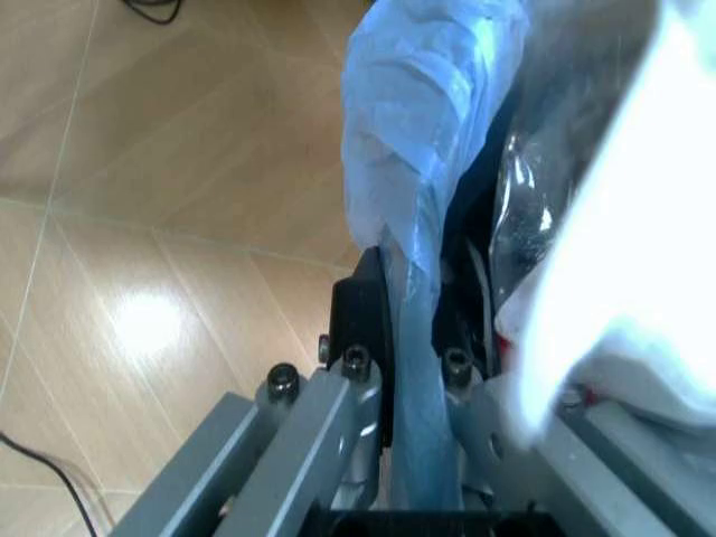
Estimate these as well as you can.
The spot at pixel (333, 105) has a depth from the camera of 36.4 in.
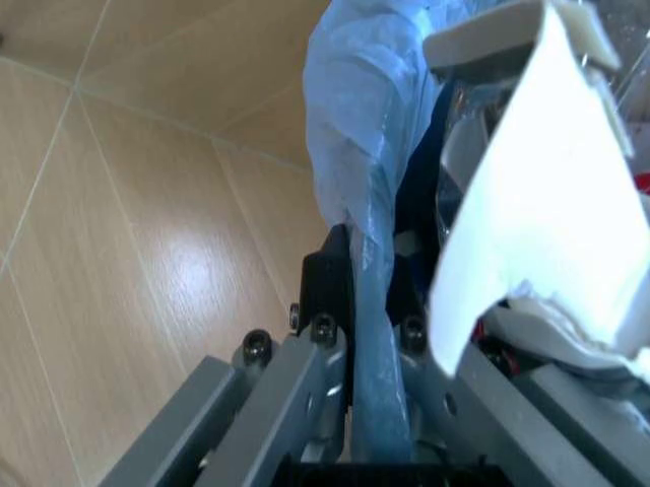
The spot at pixel (159, 287) has a depth from the camera of 17.4 in.
